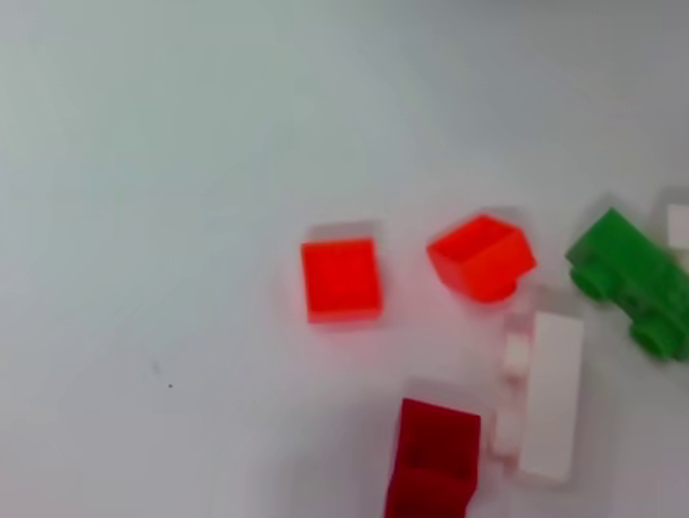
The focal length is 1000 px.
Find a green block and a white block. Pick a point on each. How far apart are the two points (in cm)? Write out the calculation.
Green block: pixel (620, 268), depth ≈ 20.3 cm
White block: pixel (539, 417), depth ≈ 19.3 cm
Gap across the image ≈ 3.3 cm
Depth gap = 20.3 − 19.3 = 1.0 cm
Distance = √(gap across the image² + depth gap²) = √(3.3² + 1.0²) = 3.4 cm
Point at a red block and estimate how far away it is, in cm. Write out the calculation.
Location: (440, 439)
Edge pixels: (396, 459), (476, 473)
Size in pixels = √((476 − 396)² + (473 − 459)²) = 81 px
Real size ≈ 1.5 cm
Depth = focal length × real size / size in pixels = 1000 × 1.5 / 81 = 18.5 cm
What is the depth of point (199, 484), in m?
0.204
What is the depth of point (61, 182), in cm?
23.4
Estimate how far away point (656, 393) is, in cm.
20.5
